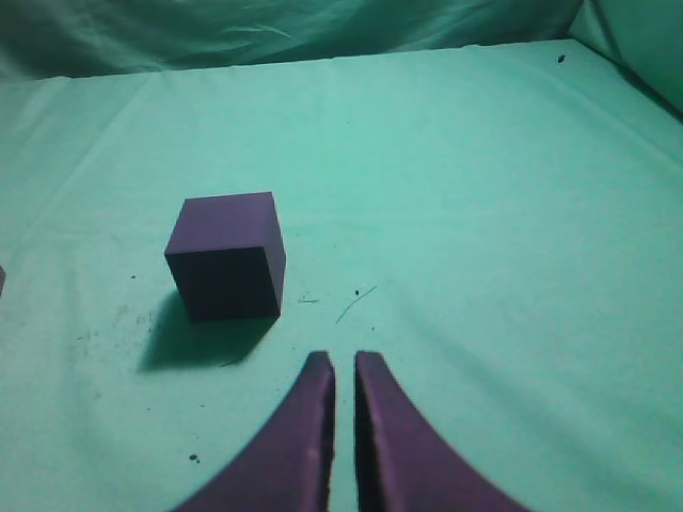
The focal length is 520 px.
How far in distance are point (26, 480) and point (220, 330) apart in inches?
4.58

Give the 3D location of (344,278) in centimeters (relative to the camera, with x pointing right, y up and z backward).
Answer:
(0.0, -2.7, -33.7)

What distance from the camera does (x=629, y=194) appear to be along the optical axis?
1.232 feet

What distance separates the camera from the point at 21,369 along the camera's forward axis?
30.3 centimetres

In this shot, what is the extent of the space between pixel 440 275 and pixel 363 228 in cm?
7.2

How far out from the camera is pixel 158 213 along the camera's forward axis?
417mm

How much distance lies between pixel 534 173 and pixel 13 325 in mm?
379

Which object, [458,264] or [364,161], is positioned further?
[364,161]

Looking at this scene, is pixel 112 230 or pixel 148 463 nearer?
pixel 148 463

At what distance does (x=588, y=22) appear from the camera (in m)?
0.593

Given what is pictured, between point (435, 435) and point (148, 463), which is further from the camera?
point (148, 463)

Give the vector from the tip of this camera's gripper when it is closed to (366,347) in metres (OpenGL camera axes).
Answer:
(0.014, -0.036, -0.170)

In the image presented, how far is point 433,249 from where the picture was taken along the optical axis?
35.0 centimetres

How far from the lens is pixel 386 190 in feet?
1.349

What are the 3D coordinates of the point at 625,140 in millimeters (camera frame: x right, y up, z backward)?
(230, 79, -431)

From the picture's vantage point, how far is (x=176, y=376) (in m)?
0.288

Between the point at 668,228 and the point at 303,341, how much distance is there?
24.7cm

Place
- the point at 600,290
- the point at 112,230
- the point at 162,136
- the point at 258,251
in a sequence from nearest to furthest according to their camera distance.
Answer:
the point at 258,251, the point at 600,290, the point at 112,230, the point at 162,136

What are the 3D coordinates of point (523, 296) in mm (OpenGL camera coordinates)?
(106, -35, -310)

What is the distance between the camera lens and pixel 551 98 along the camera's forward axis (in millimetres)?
503

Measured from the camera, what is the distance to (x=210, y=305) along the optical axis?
0.305m

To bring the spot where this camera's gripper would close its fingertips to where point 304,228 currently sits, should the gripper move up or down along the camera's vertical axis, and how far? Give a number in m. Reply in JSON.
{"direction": "up", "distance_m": 0.031}

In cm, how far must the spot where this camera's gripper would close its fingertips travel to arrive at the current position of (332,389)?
2.2

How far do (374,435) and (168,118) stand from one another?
0.537m

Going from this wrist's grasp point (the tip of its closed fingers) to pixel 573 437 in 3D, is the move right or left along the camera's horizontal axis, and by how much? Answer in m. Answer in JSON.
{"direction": "right", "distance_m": 0.105}

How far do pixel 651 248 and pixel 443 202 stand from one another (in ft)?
0.449

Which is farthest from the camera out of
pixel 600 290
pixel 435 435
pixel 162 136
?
pixel 162 136
